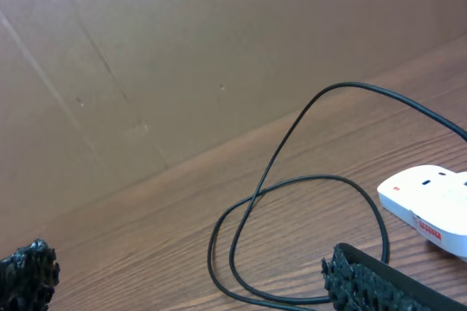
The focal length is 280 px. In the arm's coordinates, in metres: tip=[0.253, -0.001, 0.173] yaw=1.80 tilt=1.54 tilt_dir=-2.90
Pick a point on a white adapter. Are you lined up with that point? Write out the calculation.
White adapter: at (409, 193)
Spot straight below the gripper: below the image
Offset right in the image ≈ 0.146 m
Offset up in the image ≈ 0.157 m
Image right, in the arm's axes = (cos(yaw), sin(yaw)) = (cos(1.80), sin(1.80)) = (-0.227, 0.974)
Image up, in the arm's axes = (-sin(yaw), cos(yaw)) = (-0.974, -0.227)
Move = offset right · image right + offset up · image up = 0.146 · (-0.227, 0.974) + 0.157 · (-0.974, -0.227) = (-0.186, 0.107) m
Goal = tip + move = (0.253, -0.001) + (-0.186, 0.107) = (0.067, 0.106) m
Length of the move = √((-0.186)² + 0.107²) = 0.215 m
Lined up (within 0.02 m)? 0.215 ≥ 0.02, so no
